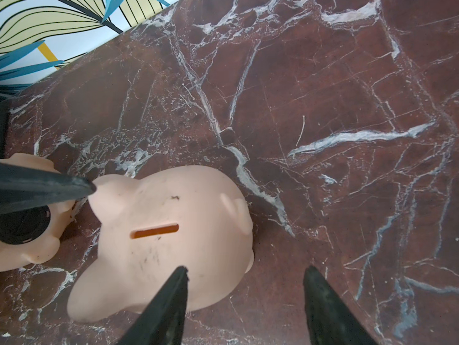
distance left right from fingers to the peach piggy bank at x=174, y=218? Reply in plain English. Close to 0.042 m to the left.
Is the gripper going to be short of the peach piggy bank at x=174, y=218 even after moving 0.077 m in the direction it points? nope
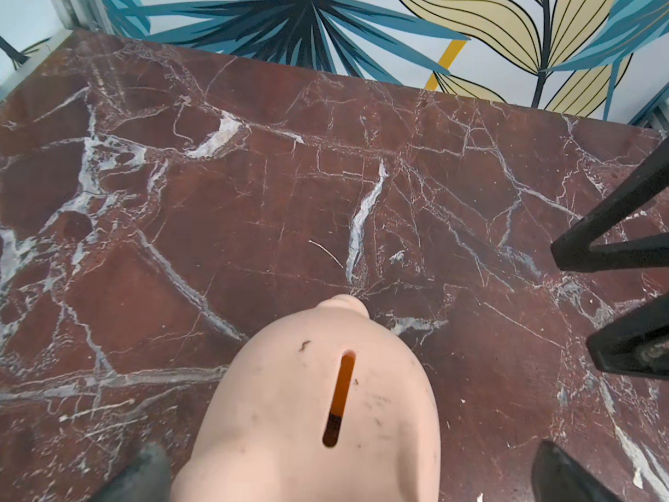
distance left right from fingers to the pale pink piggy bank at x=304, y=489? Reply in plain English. Close to 0.013 m to the left.
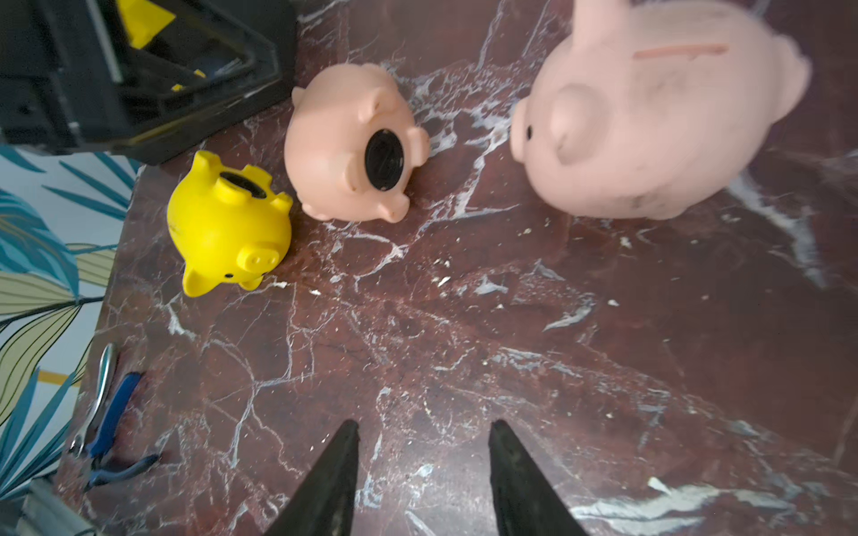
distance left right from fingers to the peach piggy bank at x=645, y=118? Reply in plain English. Close to 0.097 m to the right.
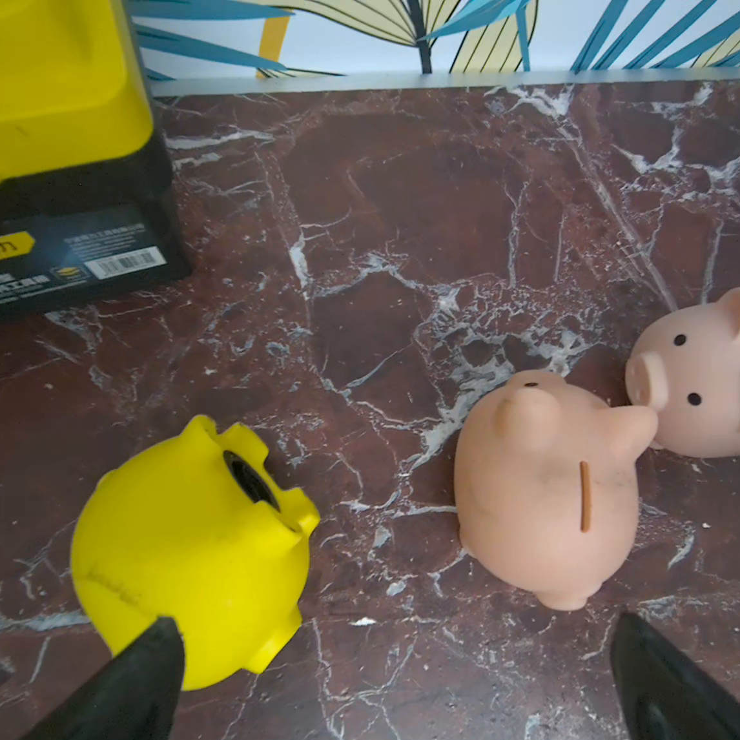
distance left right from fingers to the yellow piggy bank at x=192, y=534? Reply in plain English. Close to 0.088 m to the left.
